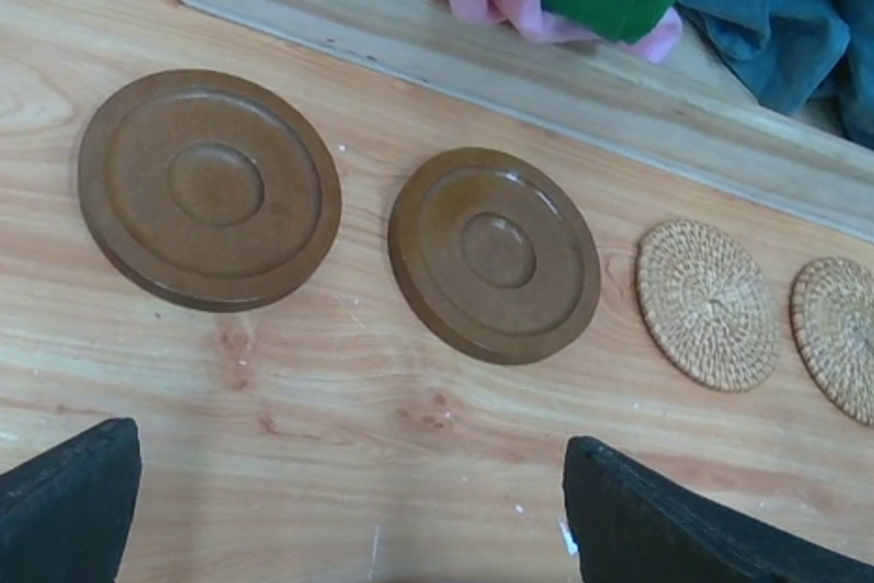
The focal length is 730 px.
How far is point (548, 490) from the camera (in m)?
0.323
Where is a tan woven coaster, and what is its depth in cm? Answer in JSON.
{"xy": [703, 289], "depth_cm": 39.0}
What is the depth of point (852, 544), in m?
0.377
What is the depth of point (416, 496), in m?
0.300
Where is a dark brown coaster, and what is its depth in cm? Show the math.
Pixel: (211, 187)
Opposite edges: (81, 190), (340, 190)
Size in pixels = 340 - 81 = 259 px
Actual size ≈ 10.8 cm
Distance = focal length · actual size / size in pixels = 730 · 10.8 / 259 = 30.4 cm
